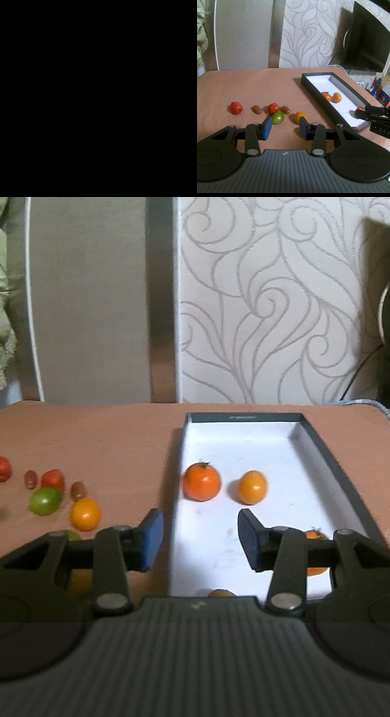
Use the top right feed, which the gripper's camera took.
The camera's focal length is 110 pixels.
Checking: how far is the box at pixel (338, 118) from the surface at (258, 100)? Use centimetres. 23.9 cm
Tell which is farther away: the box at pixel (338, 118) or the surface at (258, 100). The surface at (258, 100)
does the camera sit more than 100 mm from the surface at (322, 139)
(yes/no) No
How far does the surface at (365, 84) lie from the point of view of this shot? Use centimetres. 120.6 cm
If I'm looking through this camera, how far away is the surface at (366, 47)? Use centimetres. 71.2 cm
